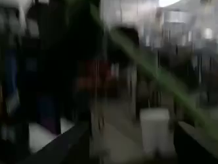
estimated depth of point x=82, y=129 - 92 mm
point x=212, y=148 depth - 72 mm
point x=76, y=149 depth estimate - 78 mm
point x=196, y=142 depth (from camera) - 79 mm
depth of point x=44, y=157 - 66 mm
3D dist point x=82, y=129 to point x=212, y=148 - 52 mm
